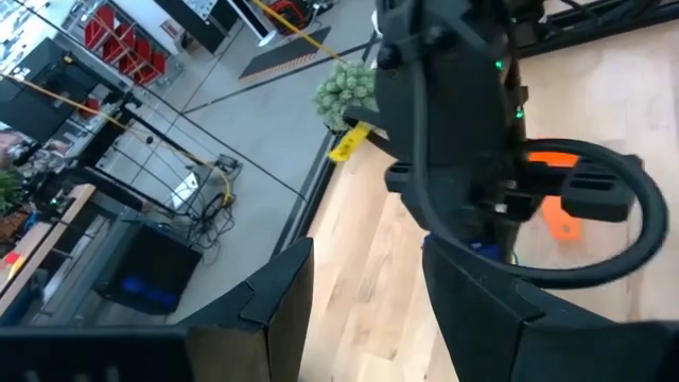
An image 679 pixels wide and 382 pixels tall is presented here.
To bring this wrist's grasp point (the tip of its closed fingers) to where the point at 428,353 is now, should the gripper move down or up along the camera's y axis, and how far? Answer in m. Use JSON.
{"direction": "down", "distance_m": 0.178}

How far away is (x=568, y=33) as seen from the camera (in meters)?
0.554

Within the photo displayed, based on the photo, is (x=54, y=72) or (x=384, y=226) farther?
(x=54, y=72)

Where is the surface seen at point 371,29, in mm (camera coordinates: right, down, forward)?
(260, -1431, 2967)

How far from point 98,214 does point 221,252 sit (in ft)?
3.016

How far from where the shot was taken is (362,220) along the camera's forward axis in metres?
0.613

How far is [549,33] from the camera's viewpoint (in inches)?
22.79

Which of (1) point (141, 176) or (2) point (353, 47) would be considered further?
(1) point (141, 176)

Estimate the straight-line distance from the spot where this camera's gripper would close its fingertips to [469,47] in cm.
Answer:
10.1

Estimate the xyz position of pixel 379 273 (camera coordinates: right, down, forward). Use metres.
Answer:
(0.058, 0.122, 0.530)

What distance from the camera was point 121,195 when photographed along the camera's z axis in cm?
267.6

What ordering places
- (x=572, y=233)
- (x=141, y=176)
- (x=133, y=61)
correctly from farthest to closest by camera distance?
(x=133, y=61) > (x=141, y=176) > (x=572, y=233)

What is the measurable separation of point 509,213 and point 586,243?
22.7cm

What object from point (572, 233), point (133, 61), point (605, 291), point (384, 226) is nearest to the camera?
point (605, 291)

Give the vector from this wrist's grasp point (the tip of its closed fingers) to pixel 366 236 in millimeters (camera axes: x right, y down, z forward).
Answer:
(32, 53, 480)

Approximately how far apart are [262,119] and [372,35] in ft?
4.096

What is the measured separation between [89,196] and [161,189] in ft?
2.900

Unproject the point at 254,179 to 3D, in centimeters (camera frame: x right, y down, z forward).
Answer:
(-71.1, -11.6, 278.5)

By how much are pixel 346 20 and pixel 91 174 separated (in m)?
2.619

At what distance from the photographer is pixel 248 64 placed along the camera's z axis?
4.431m

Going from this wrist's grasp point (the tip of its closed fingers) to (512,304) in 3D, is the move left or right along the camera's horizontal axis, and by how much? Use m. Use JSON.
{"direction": "right", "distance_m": 0.022}

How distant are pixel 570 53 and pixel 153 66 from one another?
6.866 meters

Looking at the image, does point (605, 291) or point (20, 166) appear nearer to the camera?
point (605, 291)

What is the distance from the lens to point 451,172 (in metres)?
0.202

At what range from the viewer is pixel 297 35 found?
3995 mm

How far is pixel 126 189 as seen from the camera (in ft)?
9.042

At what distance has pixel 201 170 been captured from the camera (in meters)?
3.192
